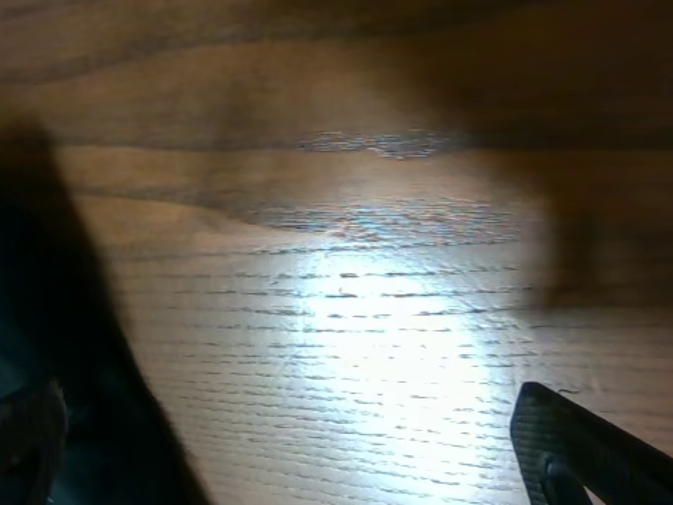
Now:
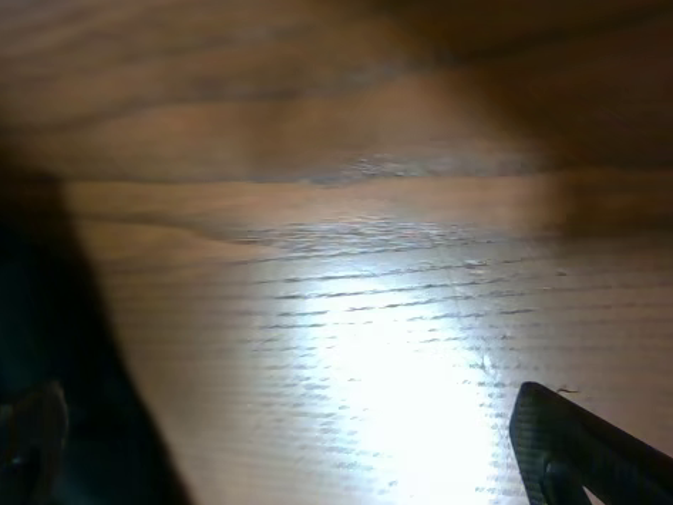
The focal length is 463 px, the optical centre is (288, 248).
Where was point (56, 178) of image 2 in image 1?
[48, 140]
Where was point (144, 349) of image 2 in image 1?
[155, 347]
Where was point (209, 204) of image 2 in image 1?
[237, 177]
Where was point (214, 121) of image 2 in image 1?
[244, 67]
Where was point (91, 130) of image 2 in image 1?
[87, 79]
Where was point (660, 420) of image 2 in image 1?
out of view
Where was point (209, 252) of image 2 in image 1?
[235, 238]
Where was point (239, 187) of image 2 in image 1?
[276, 156]
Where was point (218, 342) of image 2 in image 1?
[244, 345]
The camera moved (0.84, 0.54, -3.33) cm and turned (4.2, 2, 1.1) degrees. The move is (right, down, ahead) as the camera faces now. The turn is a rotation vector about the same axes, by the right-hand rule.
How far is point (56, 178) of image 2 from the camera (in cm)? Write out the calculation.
Same point in image 1: (48, 140)
Lens distortion: small
Without the rotation = (48, 140) rotated by (-4.2, -2, -1.1) degrees = (29, 178)
Disparity in x = 29 − 56 = -27 px
Pixels from centre = 29 − 288 = -259 px
Depth = (focal length × move right − pixels from centre × move ahead) / disparity = (463 × 0.84 − (-259) × (-3.33)) / (-27) = (388.92 − 862.47) / (-27) = -473.55 / (-27) = 17.5 cm
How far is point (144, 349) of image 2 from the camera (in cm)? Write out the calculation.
Same point in image 1: (155, 347)
Lens distortion: small
Without the rotation = (155, 347) rotated by (-4.2, -2, -1.1) degrees = (137, 387)
Disparity in y = 387 − 349 = 38 px
Pixels from centre = 387 − 248 = 139 px
Depth = (focal length × move down − pixels from centre × move ahead) / disparity = (463 × 0.54 − 139 × (-3.33)) / 38 = (250.02 − (-462.87)) / 38 = 712.89 / 38 = 18.8 cm
